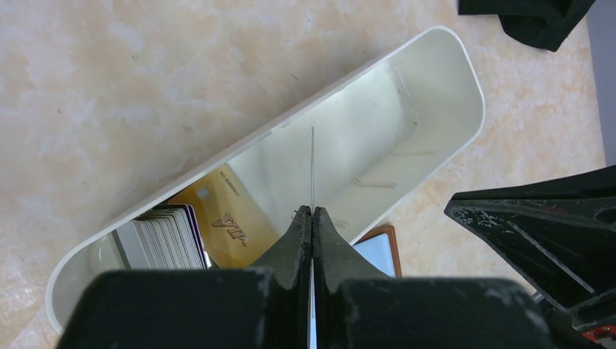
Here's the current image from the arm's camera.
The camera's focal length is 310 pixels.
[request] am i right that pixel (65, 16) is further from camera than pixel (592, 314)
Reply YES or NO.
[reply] YES.
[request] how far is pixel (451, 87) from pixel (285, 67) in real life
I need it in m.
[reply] 0.157 metres.
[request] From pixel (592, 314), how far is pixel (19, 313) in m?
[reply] 0.336 metres.
